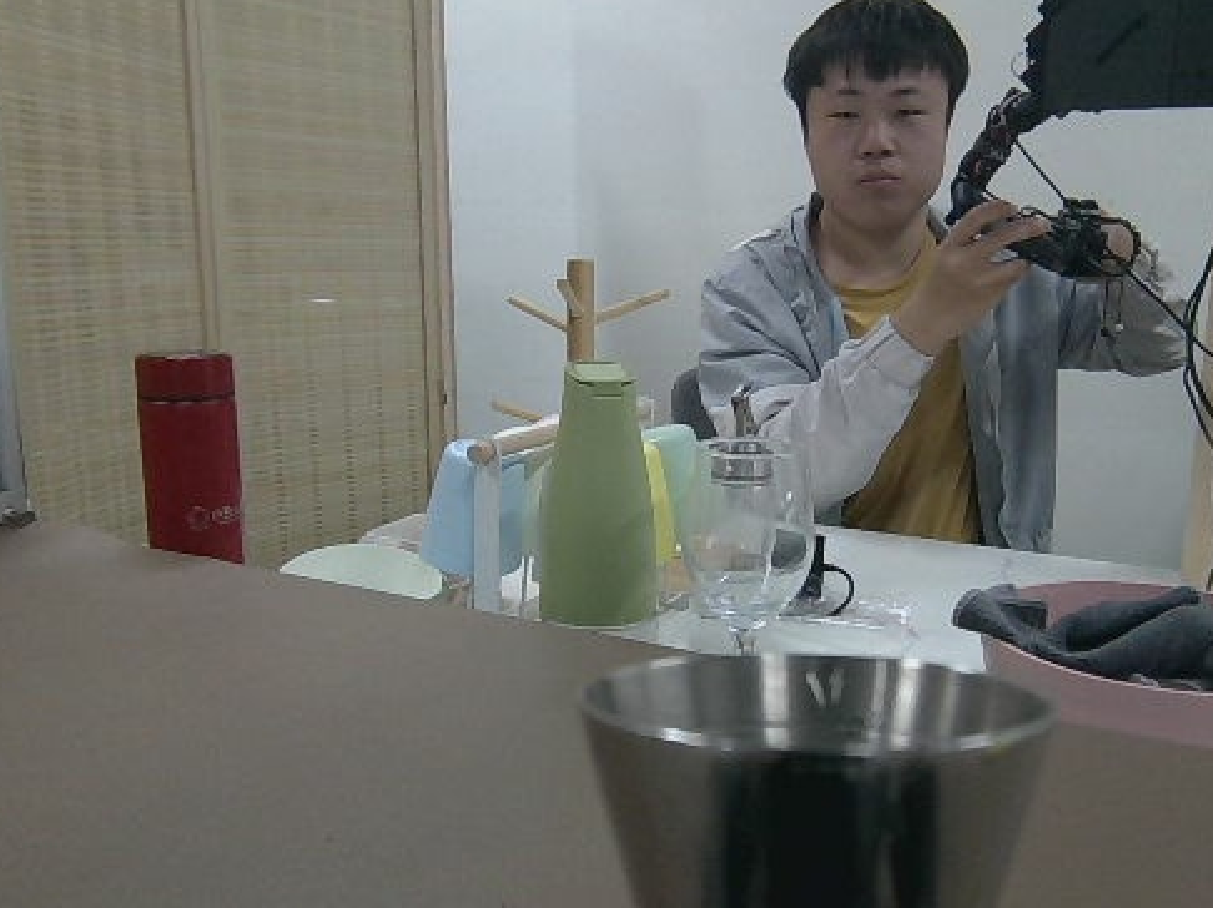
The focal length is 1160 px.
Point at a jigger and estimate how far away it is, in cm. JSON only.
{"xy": [814, 811], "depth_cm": 13.4}
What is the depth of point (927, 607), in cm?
99.5
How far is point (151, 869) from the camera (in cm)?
38.2
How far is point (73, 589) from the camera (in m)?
0.67
